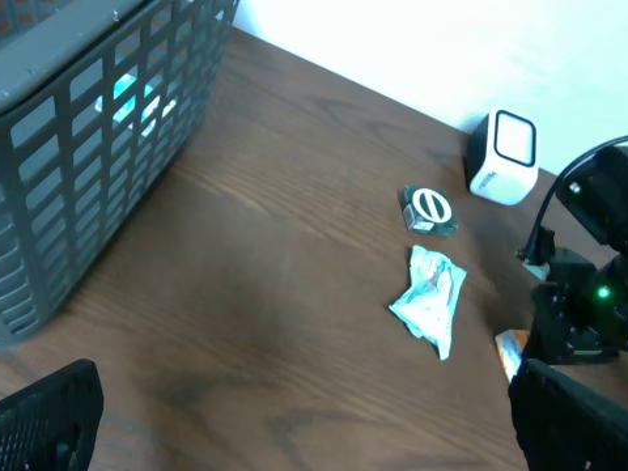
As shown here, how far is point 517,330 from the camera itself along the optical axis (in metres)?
0.51

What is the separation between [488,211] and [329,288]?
0.31 m

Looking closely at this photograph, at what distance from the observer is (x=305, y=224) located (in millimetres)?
500

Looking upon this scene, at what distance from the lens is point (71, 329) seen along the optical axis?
35.0 cm

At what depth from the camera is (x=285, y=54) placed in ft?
2.28

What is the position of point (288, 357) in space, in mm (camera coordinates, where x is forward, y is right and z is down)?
(400, -24, 115)

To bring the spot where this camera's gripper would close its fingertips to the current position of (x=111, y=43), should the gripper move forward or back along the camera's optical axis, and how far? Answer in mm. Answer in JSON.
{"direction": "forward", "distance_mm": 102}

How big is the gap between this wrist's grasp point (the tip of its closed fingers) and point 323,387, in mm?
320

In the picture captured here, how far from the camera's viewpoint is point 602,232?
353 mm

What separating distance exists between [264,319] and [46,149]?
0.26m

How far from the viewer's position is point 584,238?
67.6 centimetres

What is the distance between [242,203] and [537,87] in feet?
1.64

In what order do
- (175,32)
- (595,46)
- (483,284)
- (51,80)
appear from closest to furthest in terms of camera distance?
(51,80) → (175,32) → (483,284) → (595,46)

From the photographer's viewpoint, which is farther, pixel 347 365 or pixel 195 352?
pixel 347 365

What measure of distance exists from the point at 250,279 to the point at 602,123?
619 mm

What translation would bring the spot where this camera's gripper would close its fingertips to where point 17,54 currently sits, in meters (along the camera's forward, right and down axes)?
(0.057, -0.106, -0.101)

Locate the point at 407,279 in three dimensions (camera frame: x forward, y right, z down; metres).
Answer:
(0.505, 0.110, 0.052)

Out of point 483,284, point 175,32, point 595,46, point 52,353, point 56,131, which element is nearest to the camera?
point 56,131

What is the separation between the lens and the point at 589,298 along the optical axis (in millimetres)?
370

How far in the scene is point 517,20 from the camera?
0.60m

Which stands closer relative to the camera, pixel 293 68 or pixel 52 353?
pixel 52 353

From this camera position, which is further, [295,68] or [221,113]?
[295,68]

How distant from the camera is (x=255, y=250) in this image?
1.496 ft

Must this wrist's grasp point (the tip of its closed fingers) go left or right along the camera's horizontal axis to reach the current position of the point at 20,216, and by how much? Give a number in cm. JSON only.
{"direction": "left", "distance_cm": 13.7}

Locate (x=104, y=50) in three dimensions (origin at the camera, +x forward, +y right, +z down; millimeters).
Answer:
(193, -98, -86)

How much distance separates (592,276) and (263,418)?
1.027 feet

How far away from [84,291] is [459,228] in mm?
465
